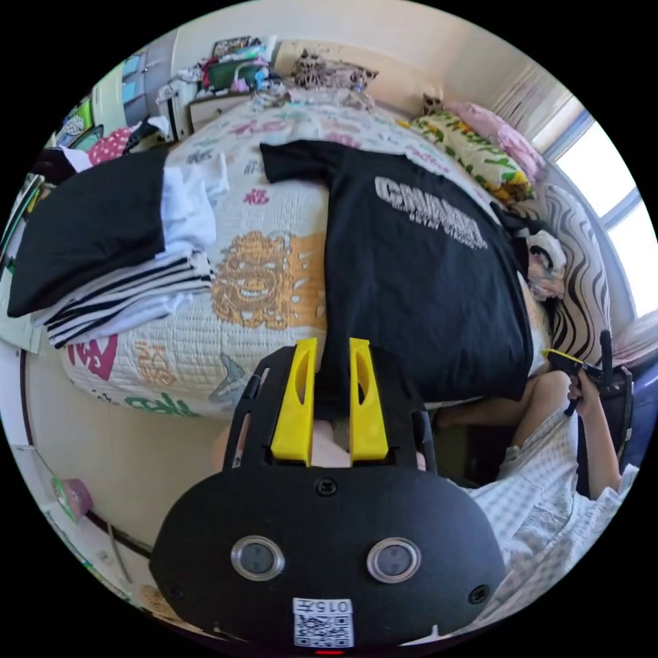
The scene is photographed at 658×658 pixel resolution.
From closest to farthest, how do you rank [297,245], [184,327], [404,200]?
[184,327] → [297,245] → [404,200]

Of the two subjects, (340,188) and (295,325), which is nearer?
(295,325)

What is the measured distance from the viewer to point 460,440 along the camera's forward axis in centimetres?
96.9

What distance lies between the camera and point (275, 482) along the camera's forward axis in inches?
1.84

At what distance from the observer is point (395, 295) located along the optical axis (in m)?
0.31

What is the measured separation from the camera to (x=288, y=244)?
30.5cm

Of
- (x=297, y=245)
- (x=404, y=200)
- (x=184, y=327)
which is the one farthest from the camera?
(x=404, y=200)

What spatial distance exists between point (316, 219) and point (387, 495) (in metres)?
0.40

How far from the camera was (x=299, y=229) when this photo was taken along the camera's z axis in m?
0.32

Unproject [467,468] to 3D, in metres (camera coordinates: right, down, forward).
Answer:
(0.894, 0.870, 0.892)

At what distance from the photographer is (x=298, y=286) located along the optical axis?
28.4 cm

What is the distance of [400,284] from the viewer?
0.32 meters

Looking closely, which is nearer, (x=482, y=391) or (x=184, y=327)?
(x=184, y=327)

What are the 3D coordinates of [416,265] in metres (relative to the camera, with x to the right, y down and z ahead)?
(0.167, -0.139, 0.343)

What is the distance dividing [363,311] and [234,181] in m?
0.41

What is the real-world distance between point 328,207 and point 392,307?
0.24 metres

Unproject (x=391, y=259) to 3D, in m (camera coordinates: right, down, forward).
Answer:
(0.111, -0.143, 0.333)

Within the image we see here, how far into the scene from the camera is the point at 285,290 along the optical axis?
0.28 m

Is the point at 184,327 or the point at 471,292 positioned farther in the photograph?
the point at 471,292

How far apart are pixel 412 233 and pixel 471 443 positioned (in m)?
1.35

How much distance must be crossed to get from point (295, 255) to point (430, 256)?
28.2 cm

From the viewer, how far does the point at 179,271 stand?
199 mm

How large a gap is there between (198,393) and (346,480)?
0.967 feet
